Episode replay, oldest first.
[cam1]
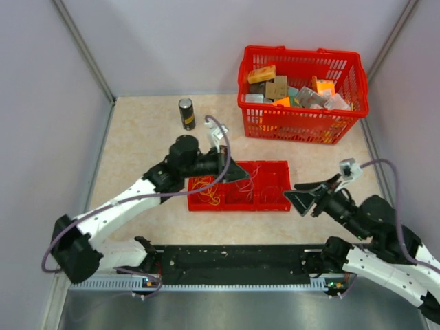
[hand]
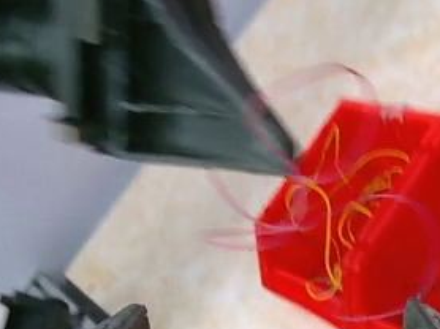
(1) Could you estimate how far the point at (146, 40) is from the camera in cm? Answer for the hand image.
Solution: ~28.7 cm
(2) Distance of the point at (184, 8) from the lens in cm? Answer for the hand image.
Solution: ~28.7 cm
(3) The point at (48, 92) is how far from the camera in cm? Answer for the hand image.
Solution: ~32.2 cm
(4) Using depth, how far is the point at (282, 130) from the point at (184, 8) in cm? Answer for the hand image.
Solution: ~7.0 cm
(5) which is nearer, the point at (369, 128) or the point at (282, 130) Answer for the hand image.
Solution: the point at (282, 130)
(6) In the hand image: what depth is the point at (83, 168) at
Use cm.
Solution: ~91.7 cm
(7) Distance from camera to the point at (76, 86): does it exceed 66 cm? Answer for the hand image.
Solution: no
